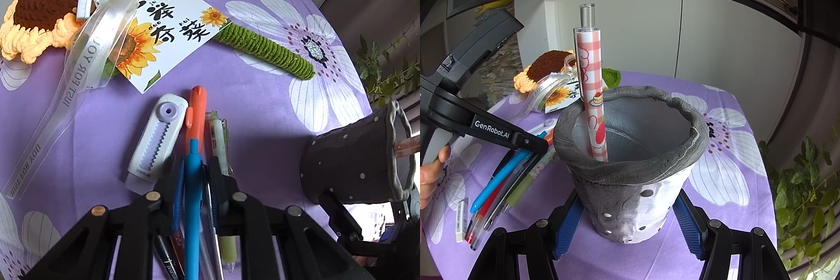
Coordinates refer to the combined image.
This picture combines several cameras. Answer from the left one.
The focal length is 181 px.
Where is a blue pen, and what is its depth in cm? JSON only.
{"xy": [192, 218], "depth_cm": 10.2}
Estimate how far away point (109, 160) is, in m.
0.124
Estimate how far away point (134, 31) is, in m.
0.132
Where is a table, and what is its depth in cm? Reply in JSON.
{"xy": [256, 116], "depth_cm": 15.5}
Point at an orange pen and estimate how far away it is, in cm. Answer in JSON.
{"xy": [196, 113], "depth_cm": 13.5}
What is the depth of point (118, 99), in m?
0.141
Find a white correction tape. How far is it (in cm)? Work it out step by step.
Location: (155, 142)
Endpoints: (140, 137), (172, 150)
Size in the image = √((172 − 140)² + (150 − 137)²) = 35 px
Actual size ≈ 2.4 cm
Distance = focal length × actual size ÷ size in the image = 181 × 2.4 ÷ 35 = 12.4 cm
